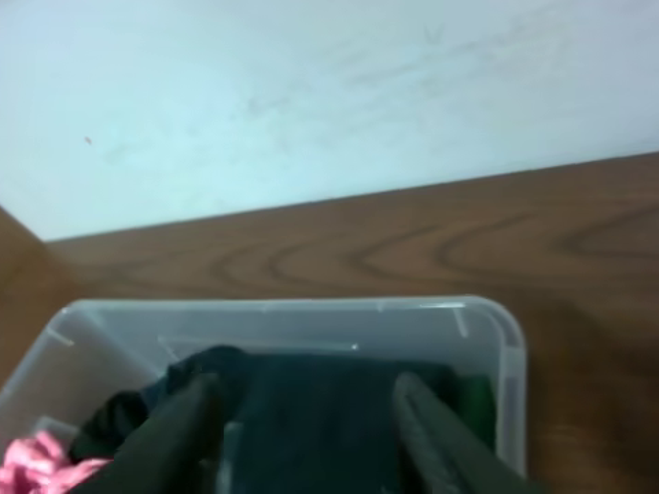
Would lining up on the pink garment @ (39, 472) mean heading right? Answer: No
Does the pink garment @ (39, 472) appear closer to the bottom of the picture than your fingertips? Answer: Yes
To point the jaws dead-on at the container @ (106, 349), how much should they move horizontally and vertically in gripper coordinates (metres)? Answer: Left 0.189 metres, down 0.188 metres
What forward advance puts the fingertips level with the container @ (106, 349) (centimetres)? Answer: Approx. 26.2 centimetres
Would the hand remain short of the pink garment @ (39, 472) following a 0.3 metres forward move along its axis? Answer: No
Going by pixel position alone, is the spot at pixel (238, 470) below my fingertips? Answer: Yes
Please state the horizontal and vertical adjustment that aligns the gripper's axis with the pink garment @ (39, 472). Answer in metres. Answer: Left 0.180 metres, down 0.189 metres
